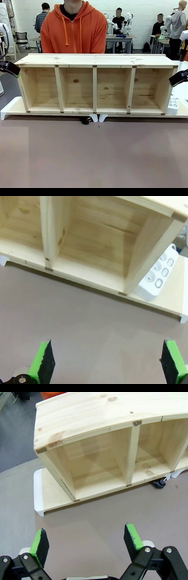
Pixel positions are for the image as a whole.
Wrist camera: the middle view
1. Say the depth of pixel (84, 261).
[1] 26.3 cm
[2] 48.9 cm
[2] 48.9 cm
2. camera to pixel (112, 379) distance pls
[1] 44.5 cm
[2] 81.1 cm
[1] 44.5 cm
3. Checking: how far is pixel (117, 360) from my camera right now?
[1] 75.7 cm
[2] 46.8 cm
[2] 46.8 cm
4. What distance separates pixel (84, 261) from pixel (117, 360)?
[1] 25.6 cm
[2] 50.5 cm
[1] 25.6 cm
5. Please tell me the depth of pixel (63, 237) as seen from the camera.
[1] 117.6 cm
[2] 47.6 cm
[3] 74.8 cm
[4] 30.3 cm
[2] 47.6 cm
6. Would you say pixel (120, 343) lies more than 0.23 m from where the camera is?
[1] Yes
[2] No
[1] Yes
